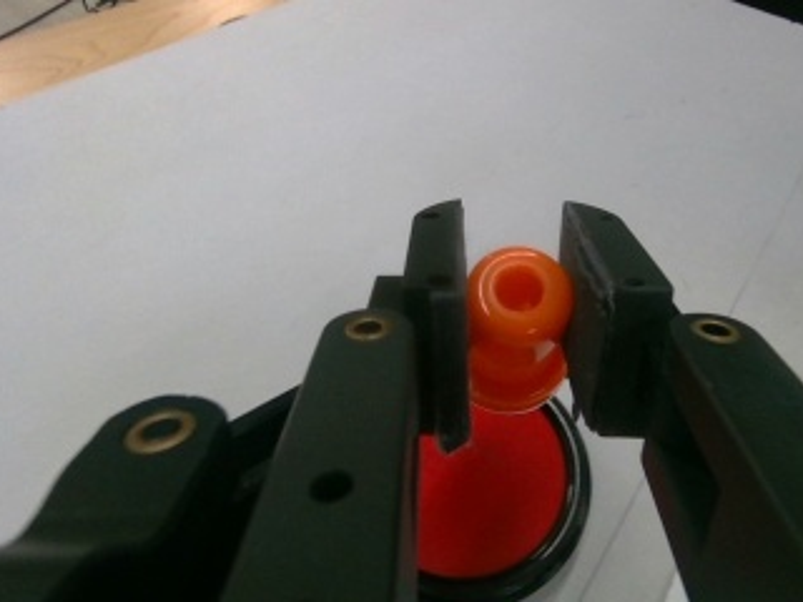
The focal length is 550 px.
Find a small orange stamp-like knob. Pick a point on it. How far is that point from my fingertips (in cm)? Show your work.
Where the fingertips would meet: at (498, 277), depth ≈ 10.8 cm
Small orange stamp-like knob: at (520, 294), depth ≈ 10.1 cm
Forward = object depth − fingertip depth = 10.1 − 10.8 = -0.7 cm
Right of the fingertips ≈ 0.4 cm
Down from the fingertips ≈ 0.3 cm
Straight-line distance = √(forward² + right² + down²) = √((-0.7)² + 0.4² + 0.3²) = 0.9 cm
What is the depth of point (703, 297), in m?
0.20
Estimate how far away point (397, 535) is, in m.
0.05
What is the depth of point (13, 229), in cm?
19.1
